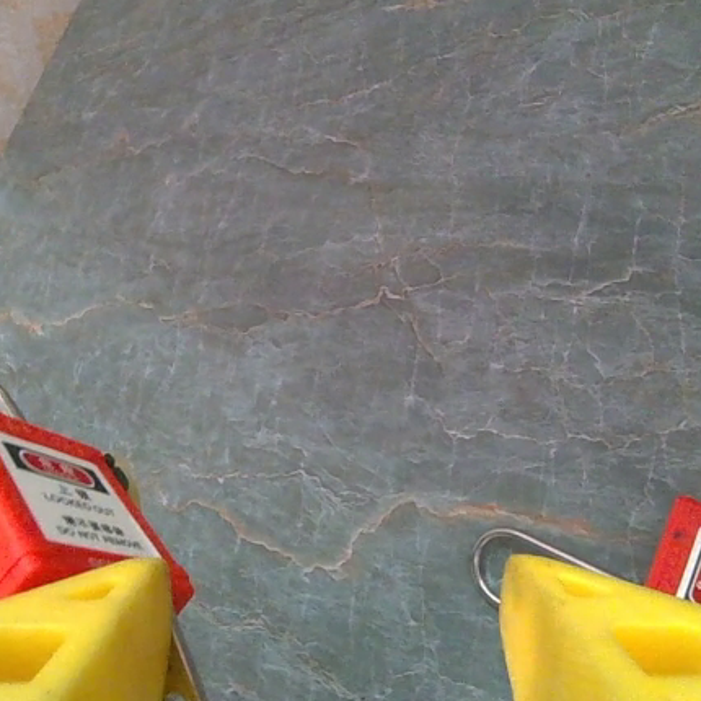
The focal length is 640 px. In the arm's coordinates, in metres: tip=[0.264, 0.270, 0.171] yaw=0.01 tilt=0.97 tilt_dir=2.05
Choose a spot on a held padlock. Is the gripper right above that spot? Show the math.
Held padlock: at (35, 507)
Spot straight below the gripper: (591, 590)
Offset right in the picture: about -0.041 m
Offset up in the picture: about 0.011 m
Picture right, in the arm's axes = (cos(yaw), sin(yaw)) = (cos(0.01), sin(0.01)) = (1.000, 0.010)
Picture up, in the arm's axes = (-sin(yaw), cos(yaw)) = (-0.010, 1.000)
Move = offset right * picture right + offset up * picture up = -0.041 * (1.000, 0.010) + 0.011 * (-0.010, 1.000) = (-0.041, 0.011) m
Target = tip + move = (0.264, 0.270) + (-0.041, 0.011) = (0.223, 0.281) m
Length of the move = sqrt((-0.041)^2 + 0.011^2) = 0.042 m
Lined up (within 0.02 m)? 0.042 >= 0.02, so no
